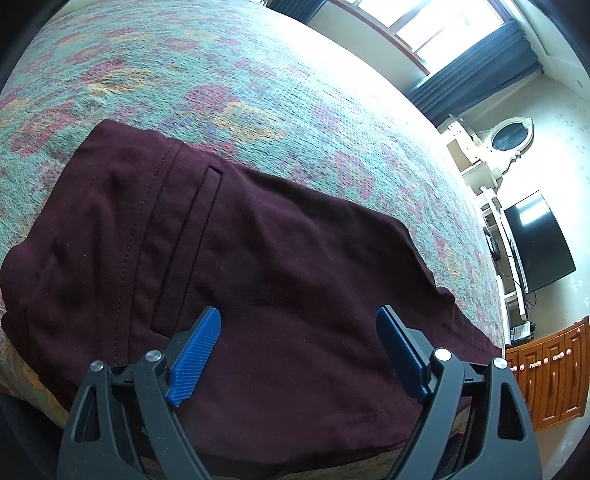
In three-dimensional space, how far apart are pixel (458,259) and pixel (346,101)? Roughly 15.4 inches.
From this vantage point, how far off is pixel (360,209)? Roughly 7.9 inches.
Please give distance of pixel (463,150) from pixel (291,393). Roughly 104.8 inches.
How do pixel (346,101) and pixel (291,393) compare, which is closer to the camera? Pixel (291,393).
